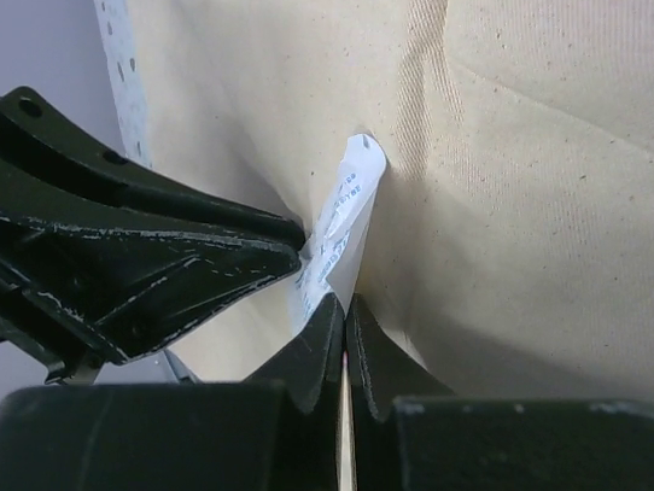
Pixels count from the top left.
[request] Between pixel x=149, y=76 and pixel x=290, y=282, which is at greater depth? Answer in a sentence.
[reply] When pixel x=149, y=76 and pixel x=290, y=282 are compared by camera distance, the farther is pixel x=149, y=76.
[request] I want to know how far pixel x=252, y=348 is from pixel x=425, y=351. Round it. Answer in a sentence.
[reply] The vector from pixel x=252, y=348 to pixel x=425, y=351 has a length of 17 centimeters.
[request] Estimate the true distance between pixel x=142, y=185 and pixel x=149, y=76. Round it. Answer in a sentence.
[reply] Taking depth into account, pixel x=142, y=185 and pixel x=149, y=76 are 20 centimeters apart.
[request] 30 centimeters: is pixel x=50, y=50 farther than that from the camera?
[reply] Yes
[request] depth of pixel x=527, y=262
Round it. Answer in a sentence.
[reply] Pixel x=527, y=262 has a depth from the camera of 9 centimeters.
[request] Which is closer to the camera if you compare pixel x=142, y=185 and pixel x=252, y=348? Answer in a sentence.
[reply] In the depth comparison of pixel x=142, y=185 and pixel x=252, y=348, the closer one is pixel x=142, y=185.
[request] how far away is pixel x=425, y=351 from the camera in this shot
Round it. Answer in a sentence.
[reply] From the lens, pixel x=425, y=351 is about 13 centimeters away.
